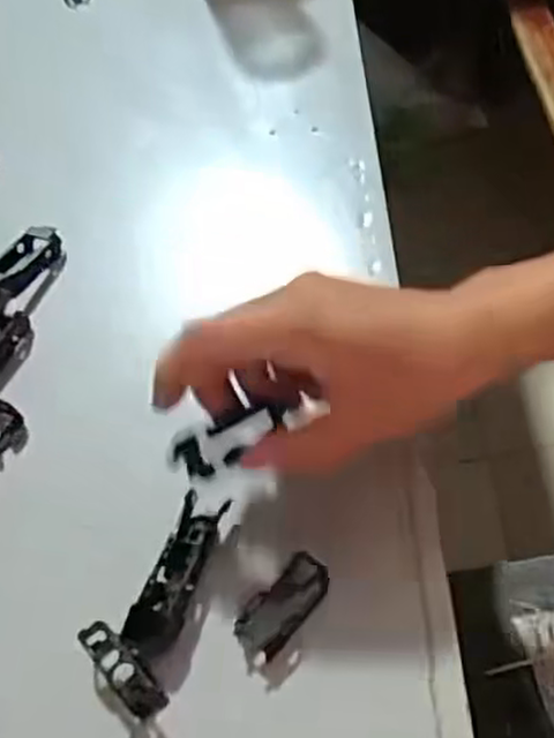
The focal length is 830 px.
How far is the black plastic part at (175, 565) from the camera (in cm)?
34.3
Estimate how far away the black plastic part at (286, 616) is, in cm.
33.0
